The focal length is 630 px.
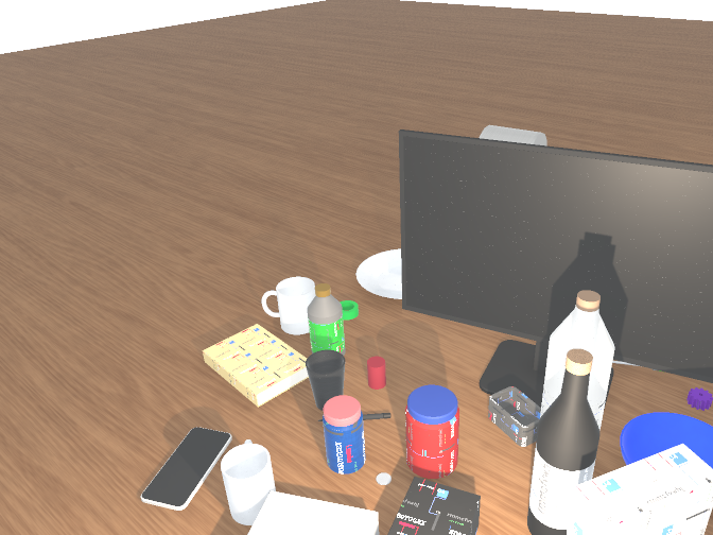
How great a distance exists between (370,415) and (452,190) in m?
0.413

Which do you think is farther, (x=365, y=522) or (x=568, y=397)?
(x=365, y=522)

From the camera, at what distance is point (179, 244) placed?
5.689ft

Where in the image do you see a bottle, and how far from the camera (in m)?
[563, 449], 0.767 m

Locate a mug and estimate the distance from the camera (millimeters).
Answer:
(247, 489), 887 millimeters

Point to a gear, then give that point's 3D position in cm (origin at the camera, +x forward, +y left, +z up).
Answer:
[699, 398], at (106.5, -59.2, -22.6)

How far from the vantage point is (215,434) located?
42.40 inches

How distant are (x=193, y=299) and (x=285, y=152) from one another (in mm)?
1026

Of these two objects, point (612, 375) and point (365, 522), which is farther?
point (612, 375)

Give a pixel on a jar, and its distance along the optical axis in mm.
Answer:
[344, 434], 946 mm

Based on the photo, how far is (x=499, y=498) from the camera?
934 mm

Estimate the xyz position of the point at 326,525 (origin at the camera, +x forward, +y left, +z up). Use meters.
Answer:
(0.849, 0.040, -0.347)

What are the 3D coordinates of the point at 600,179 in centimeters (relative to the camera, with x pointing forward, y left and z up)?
(94.1, -36.9, 13.3)

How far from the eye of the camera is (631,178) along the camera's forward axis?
3.010ft

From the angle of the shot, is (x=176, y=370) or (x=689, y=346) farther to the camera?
(x=176, y=370)

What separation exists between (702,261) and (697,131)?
5.608 feet

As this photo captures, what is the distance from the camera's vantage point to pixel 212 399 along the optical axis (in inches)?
46.00

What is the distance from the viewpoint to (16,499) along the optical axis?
39.08 inches

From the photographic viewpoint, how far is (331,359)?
3.709ft

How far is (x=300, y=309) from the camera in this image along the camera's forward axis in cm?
130.3

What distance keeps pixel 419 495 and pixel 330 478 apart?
17.5cm
